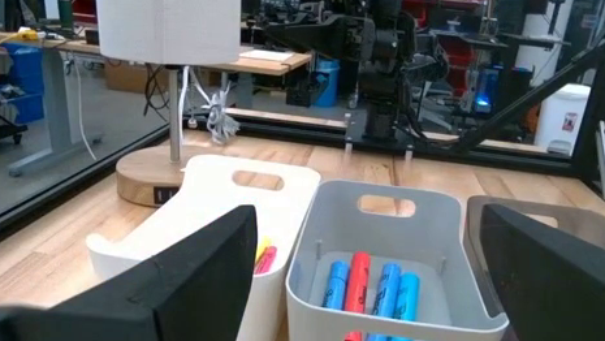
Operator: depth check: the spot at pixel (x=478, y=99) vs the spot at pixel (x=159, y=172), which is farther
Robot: The spot at pixel (x=478, y=99) is the farther one.
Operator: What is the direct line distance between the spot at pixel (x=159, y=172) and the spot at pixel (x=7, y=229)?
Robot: It's about 15.5cm.
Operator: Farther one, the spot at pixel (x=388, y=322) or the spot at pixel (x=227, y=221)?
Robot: The spot at pixel (x=388, y=322) is farther.
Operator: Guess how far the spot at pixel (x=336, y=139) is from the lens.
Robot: Maybe 75.7cm.
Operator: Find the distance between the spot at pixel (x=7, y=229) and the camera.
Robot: 43.1cm from the camera.
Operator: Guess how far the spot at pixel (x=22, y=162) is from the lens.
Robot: It's 244.4cm away.
